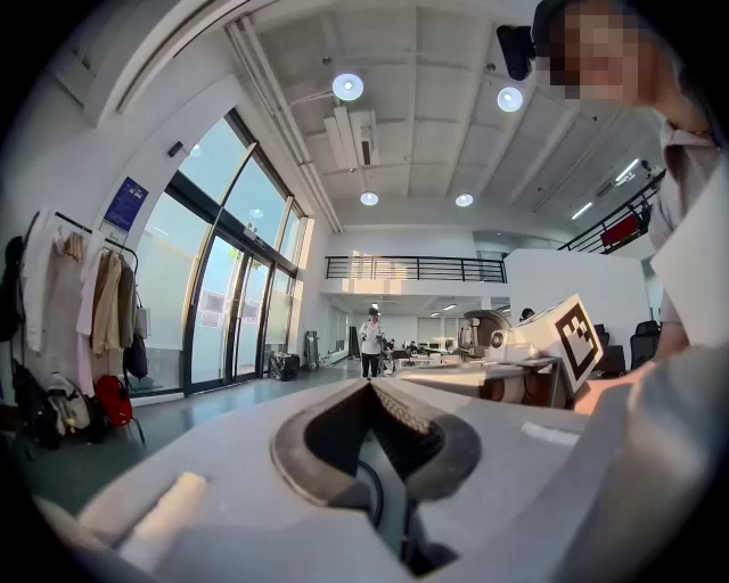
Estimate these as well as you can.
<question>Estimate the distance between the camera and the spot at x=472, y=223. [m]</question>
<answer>About 5.28 m.</answer>
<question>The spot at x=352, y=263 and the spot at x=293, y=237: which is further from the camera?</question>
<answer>The spot at x=352, y=263 is the more distant one.</answer>
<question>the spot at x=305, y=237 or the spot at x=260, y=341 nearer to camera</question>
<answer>The spot at x=260, y=341 is the nearer one.</answer>
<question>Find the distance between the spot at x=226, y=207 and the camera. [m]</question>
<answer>2.15 m.</answer>
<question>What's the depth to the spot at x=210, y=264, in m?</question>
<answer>About 2.00 m from the camera.</answer>
